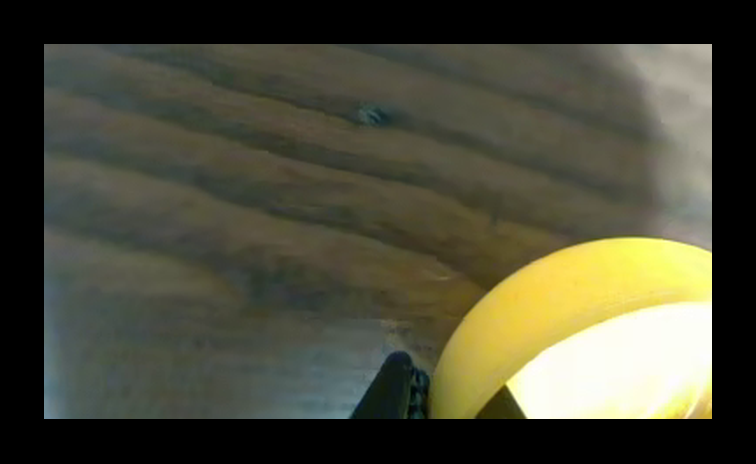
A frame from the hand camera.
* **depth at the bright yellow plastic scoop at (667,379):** 10.9 centimeters
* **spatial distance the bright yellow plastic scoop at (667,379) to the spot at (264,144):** 8.9 centimeters
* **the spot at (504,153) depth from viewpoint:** 11.1 centimeters
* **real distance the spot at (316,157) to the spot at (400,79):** 2.1 centimeters
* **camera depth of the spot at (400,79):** 10.4 centimeters
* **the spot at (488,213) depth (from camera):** 11.2 centimeters
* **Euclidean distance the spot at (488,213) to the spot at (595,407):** 4.4 centimeters
